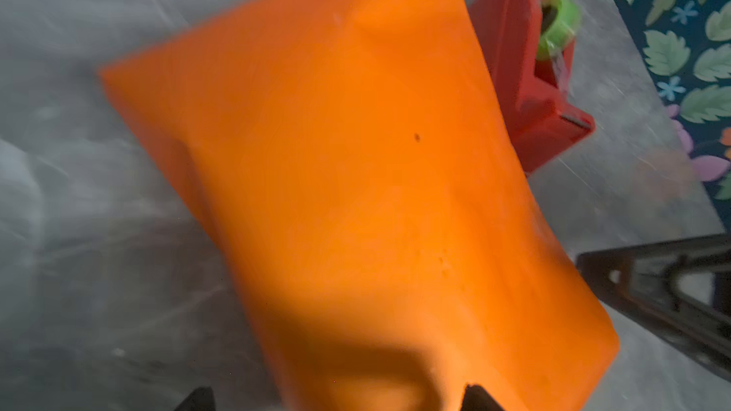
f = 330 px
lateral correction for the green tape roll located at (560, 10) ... right
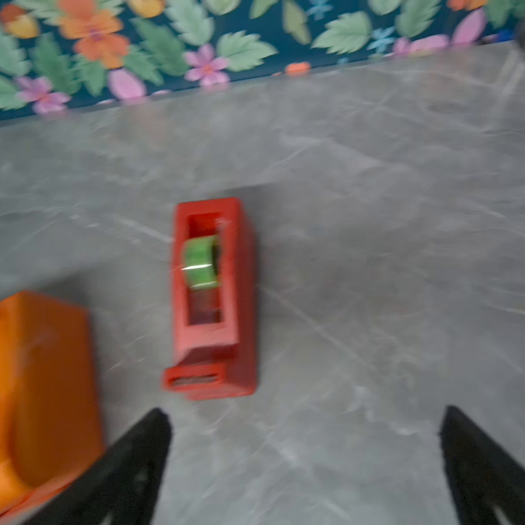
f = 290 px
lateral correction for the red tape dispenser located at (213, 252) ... left
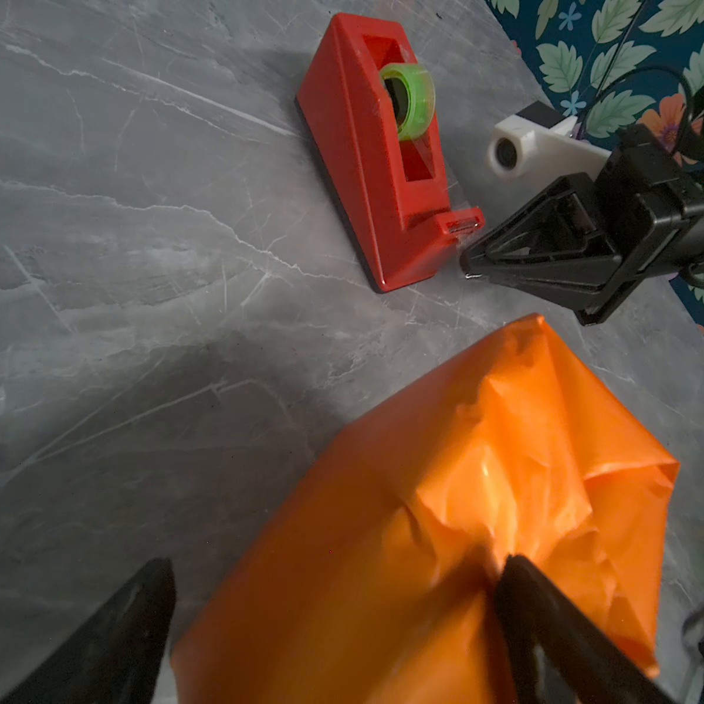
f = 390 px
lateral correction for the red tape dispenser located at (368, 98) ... right
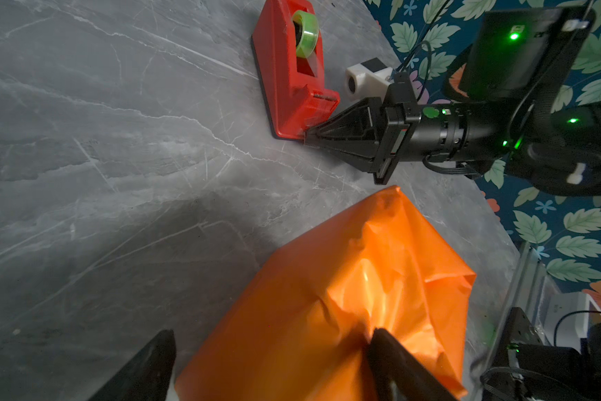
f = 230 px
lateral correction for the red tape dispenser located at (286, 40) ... right
